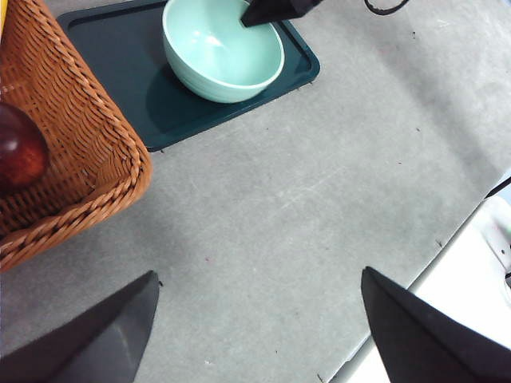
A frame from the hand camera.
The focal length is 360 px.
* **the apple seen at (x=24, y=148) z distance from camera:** 237 mm
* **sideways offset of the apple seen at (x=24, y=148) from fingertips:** Left 155 mm
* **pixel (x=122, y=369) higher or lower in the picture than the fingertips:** Lower
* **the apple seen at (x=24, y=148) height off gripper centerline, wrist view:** Up 15 mm
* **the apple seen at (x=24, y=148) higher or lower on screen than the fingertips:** Higher
